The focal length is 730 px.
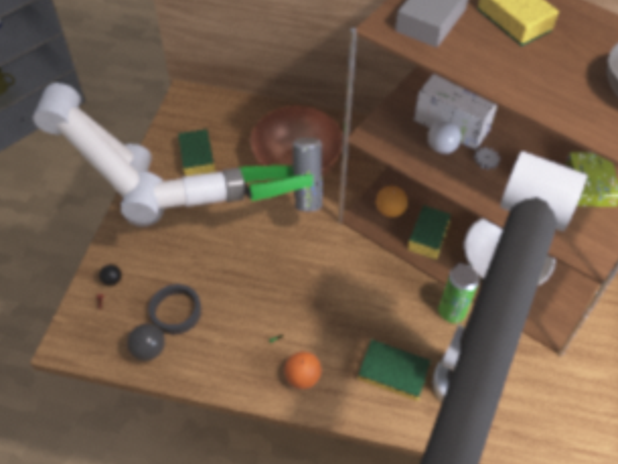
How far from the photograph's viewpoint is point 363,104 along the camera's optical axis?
65.53 inches

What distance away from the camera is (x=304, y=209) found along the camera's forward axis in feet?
4.53

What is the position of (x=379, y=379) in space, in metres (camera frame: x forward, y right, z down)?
(1.300, 0.126, 0.258)

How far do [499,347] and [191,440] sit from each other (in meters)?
1.39

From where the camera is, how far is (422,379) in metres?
1.30

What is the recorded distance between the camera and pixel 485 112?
1241 millimetres

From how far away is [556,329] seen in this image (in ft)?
4.51

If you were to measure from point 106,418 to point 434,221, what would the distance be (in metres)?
1.10

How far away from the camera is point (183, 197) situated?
1297 mm

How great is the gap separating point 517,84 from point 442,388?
1.794ft

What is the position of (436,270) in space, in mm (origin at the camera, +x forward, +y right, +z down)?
(1446, 254, 75)

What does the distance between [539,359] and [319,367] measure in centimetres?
41.1

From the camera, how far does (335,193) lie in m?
1.56

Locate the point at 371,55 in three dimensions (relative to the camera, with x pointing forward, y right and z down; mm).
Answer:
(1539, 136, -377)

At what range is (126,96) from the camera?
2.69 metres

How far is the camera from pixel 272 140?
5.287 ft

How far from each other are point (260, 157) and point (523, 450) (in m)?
0.78
